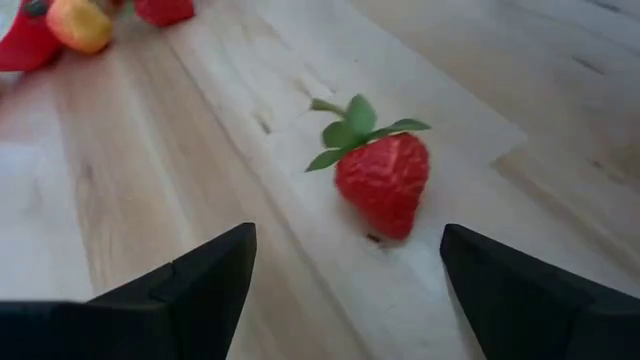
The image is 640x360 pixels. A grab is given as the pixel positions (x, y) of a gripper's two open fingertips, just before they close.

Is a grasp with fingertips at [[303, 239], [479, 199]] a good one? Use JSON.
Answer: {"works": false, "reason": "slips"}

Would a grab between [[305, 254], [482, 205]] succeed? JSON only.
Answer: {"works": false, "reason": "slips"}

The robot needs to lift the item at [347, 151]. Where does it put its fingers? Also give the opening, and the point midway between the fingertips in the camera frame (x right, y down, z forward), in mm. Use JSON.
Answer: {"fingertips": [[331, 229], [425, 131]], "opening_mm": 53, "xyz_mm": [22, -1, 120]}

